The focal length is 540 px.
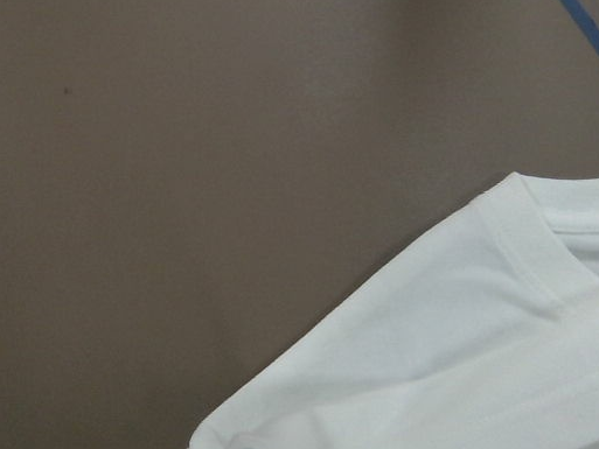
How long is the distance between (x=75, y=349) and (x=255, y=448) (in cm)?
8.5

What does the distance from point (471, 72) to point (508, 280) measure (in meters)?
0.114

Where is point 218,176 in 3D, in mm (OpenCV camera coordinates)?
(-38, -23, 258)

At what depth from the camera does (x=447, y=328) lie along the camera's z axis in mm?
232

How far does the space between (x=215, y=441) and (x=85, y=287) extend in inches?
3.40

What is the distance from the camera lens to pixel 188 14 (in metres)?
0.296

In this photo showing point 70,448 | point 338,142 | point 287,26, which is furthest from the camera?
point 287,26

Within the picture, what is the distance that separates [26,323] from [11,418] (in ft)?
0.124

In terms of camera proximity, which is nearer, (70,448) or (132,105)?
(70,448)

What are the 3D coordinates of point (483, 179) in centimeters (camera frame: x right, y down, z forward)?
(8.8, -2.2, 26.3)

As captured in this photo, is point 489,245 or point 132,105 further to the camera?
point 132,105

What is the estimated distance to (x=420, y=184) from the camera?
0.854 ft

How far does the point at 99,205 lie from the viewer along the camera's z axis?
24.9 cm

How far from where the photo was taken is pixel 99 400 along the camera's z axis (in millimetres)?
216

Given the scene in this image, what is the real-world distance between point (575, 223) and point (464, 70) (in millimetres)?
96

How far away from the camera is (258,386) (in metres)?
0.218

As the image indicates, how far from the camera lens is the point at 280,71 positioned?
28.4cm

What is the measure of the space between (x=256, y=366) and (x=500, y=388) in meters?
0.098

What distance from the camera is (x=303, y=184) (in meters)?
0.257

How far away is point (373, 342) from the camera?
228mm

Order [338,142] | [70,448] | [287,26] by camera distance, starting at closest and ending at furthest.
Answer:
[70,448] → [338,142] → [287,26]

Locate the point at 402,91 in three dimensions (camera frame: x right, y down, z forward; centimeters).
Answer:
(5.3, -6.9, 28.2)

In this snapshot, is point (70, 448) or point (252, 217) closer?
point (70, 448)
